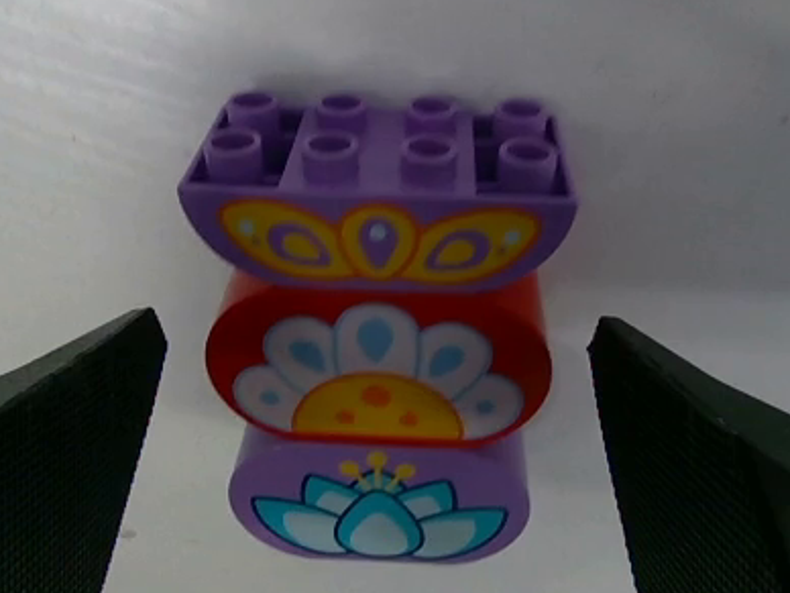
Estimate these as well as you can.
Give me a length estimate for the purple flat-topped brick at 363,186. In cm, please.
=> Approximately 6.2 cm
